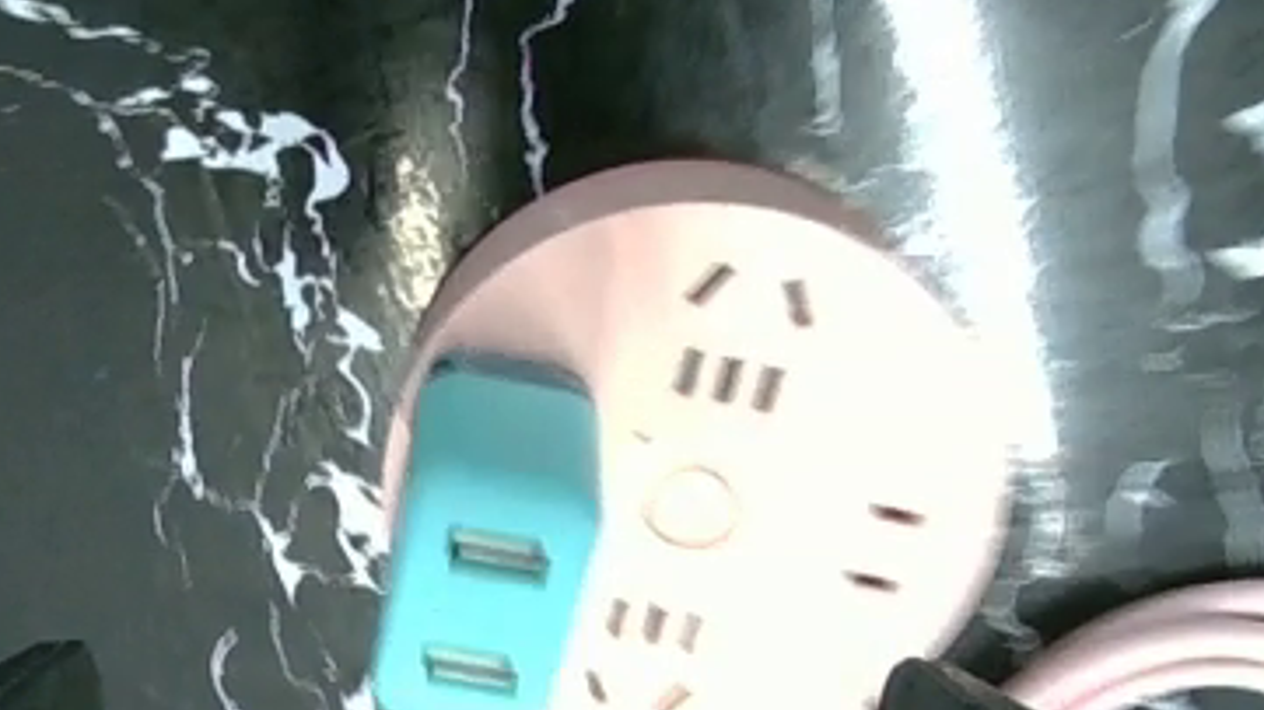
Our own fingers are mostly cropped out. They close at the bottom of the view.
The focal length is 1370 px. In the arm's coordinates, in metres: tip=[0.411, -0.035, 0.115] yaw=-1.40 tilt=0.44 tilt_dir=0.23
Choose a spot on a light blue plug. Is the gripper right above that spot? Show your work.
Light blue plug: pixel (491, 550)
Going straight down, the gripper lands at: (501, 567)
Error right in the picture ~ -0.001 m
Error up in the picture ~ 0.003 m
Picture right, in the arm's axes = (cos(yaw), sin(yaw)) = (cos(-1.40), sin(-1.40)) = (0.170, -0.985)
Picture up, in the arm's axes = (-sin(yaw), cos(yaw)) = (0.985, 0.170)
Move = error right * picture right + error up * picture up = -0.001 * (0.170, -0.985) + 0.003 * (0.985, 0.170) = (0.003, 0.001) m
Goal = tip + move = (0.411, -0.035) + (0.003, 0.001) = (0.414, -0.034) m
Distance to move = sqrt(0.003**2 + 0.001**2) = 0.003 m
Lined up (within 0.02 m)? 0.003 < 0.02, so yes
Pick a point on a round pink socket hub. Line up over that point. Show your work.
Round pink socket hub: pixel (803, 456)
Going straight down, the gripper lands at: (501, 567)
Error right in the picture ~ 0.047 m
Error up in the picture ~ -0.001 m
Picture right, in the arm's axes = (cos(yaw), sin(yaw)) = (cos(-1.40), sin(-1.40)) = (0.170, -0.985)
Picture up, in the arm's axes = (-sin(yaw), cos(yaw)) = (0.985, 0.170)
Move = error right * picture right + error up * picture up = 0.047 * (0.170, -0.985) + (-0.001) * (0.985, 0.170) = (0.007, -0.046) m
Goal = tip + move = (0.411, -0.035) + (0.007, -0.046) = (0.418, -0.081) m
Distance to move = sqrt(0.007**2 + (-0.046)**2) = 0.047 m
Lined up already (within 0.02 m)? 0.047 >= 0.02, so no
